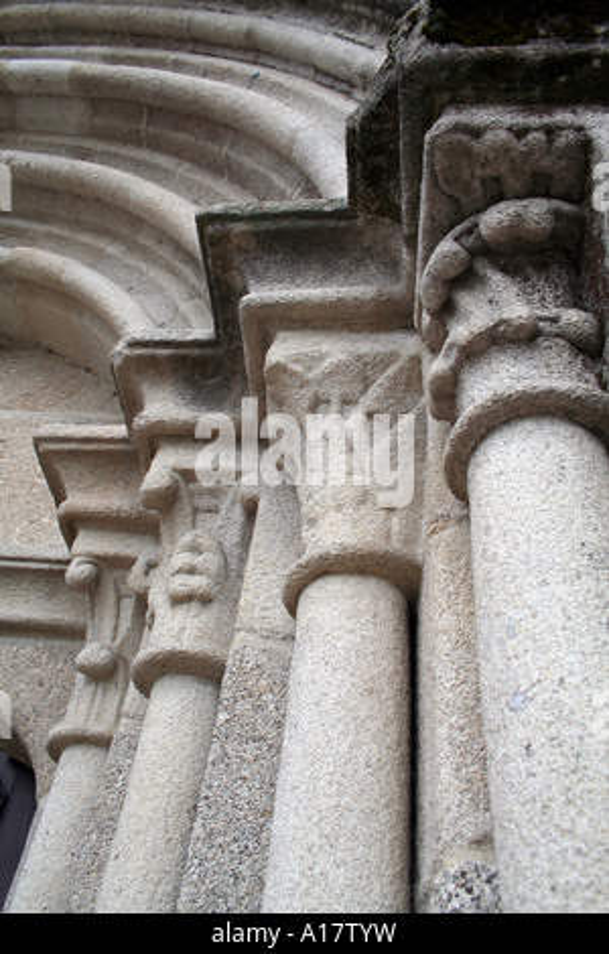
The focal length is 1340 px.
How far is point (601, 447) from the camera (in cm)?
179.4
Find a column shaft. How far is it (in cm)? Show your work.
Location: (346, 754)
Edges: (333, 908), (358, 575)
Apparent size = sqrt((358 - 333)**2 + (908 - 575)**2) = 334 px
Physical size ~ 43.6 cm
Distance = focal length * physical size / apparent size = 1340 * 43.6 / 334 = 174.9 cm
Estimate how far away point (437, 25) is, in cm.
199.2
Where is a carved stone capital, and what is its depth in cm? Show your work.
Location: (352, 451)
Edges: (342, 333), (362, 573)
Apparent size = sqrt((362 - 342)**2 + (573 - 333)**2) = 241 px
Physical size ~ 37.8 cm
Distance = focal length * physical size / apparent size = 1340 * 37.8 / 241 = 210.2 cm
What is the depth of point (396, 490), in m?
2.027
